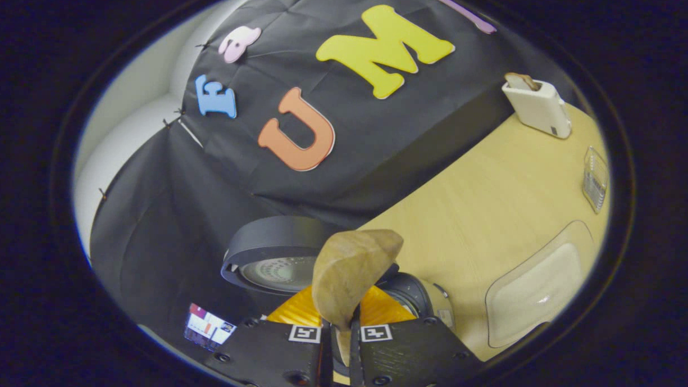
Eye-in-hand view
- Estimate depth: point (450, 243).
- From the lens, point (450, 243) is about 41.1cm away.
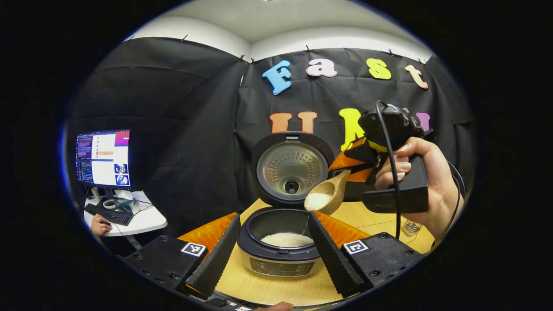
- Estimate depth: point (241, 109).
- From the lens, point (241, 109) is about 91.5cm away.
